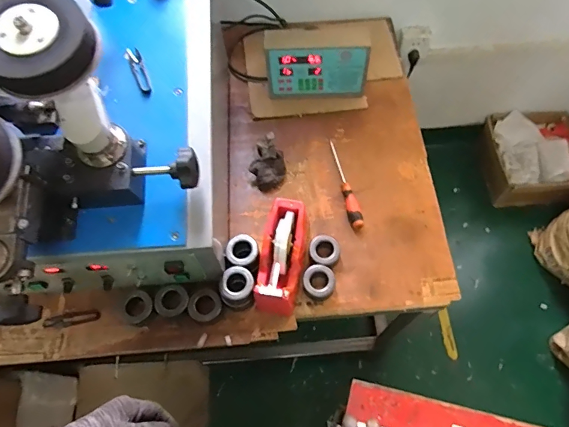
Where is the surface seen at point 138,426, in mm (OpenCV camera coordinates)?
(-165, 243, 486)

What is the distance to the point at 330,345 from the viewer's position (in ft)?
4.424

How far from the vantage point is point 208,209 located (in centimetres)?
68.1

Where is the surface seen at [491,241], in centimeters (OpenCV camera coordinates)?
(76.1, 10.2, 149.5)

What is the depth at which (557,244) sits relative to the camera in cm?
134.8

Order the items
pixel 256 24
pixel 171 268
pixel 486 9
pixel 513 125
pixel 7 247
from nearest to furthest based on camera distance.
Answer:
pixel 7 247 < pixel 171 268 < pixel 256 24 < pixel 486 9 < pixel 513 125

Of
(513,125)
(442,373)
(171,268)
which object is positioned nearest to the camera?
(171,268)

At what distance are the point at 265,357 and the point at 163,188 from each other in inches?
32.23

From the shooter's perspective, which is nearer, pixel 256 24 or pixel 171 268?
pixel 171 268

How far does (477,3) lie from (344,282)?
3.083 ft

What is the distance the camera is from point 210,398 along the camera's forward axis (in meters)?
1.293

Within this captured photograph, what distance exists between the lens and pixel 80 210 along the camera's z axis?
662mm

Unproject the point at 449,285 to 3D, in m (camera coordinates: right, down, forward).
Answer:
(0.321, 0.140, 0.793)

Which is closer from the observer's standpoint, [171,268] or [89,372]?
[171,268]

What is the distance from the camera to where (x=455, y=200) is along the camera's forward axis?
1561 millimetres

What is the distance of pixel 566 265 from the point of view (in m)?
1.306

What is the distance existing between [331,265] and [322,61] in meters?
0.447

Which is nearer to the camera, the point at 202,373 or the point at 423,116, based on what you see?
the point at 202,373

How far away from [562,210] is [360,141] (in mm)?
942

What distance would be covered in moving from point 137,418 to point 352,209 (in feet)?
1.744

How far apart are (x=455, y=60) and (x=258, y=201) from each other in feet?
2.949

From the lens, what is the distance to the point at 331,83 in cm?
96.8

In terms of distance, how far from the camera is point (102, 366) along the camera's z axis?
4.286 feet
